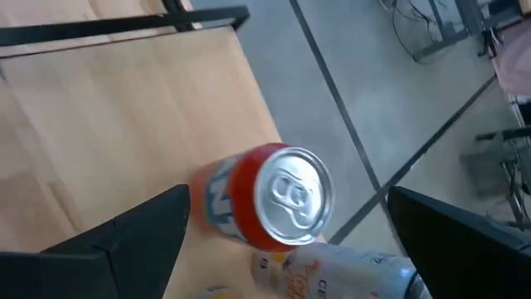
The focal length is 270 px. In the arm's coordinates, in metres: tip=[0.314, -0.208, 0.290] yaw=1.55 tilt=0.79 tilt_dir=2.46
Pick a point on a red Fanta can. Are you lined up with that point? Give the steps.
Red Fanta can: pixel (278, 199)
Where the gripper would land if it went straight down: (258, 199)
Gap right in the image ≈ 0.012 m
Gap up in the image ≈ 0.000 m
Image right, in the arm's axes = (cos(yaw), sin(yaw)) = (cos(1.55), sin(1.55)) = (0.021, 1.000)
Image up, in the arm's axes = (-sin(yaw), cos(yaw)) = (-1.000, 0.021)
Move = gap right × image right + gap up × image up = 0.012 × (0.021, 1.000) + 0.000 × (-1.000, 0.021) = (0.000, 0.012) m
New position = tip + move = (0.314, -0.208) + (0.000, 0.012) = (0.314, -0.196) m
Distance to move = √(0.000² + 0.012²) = 0.012 m
Lined up (within 0.02 m)? 0.012 < 0.02, so yes
